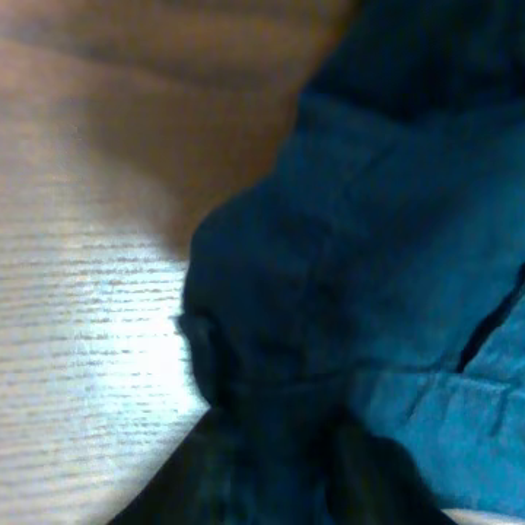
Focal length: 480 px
(1) what sideways move puts the gripper in line with the navy trousers at (496,292)? No need to be exact. Spell it out.
Solution: seven centimetres to the right
(2) Moving forward 15 centimetres along where it's aimed, does the hand stay short of the navy trousers at (496,292)? (yes/no)
Solution: no
